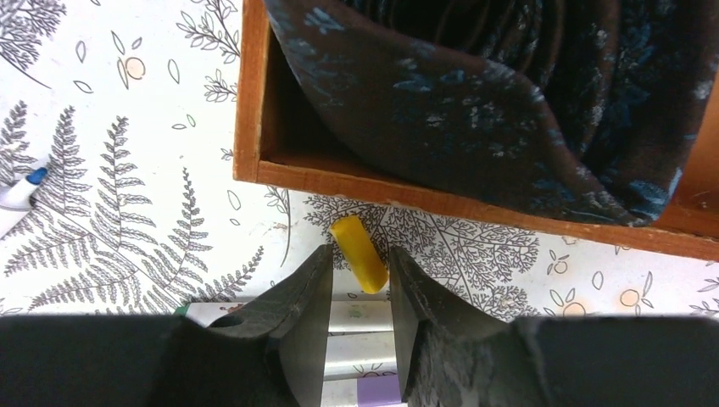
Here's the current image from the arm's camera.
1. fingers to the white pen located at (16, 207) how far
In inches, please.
5.3
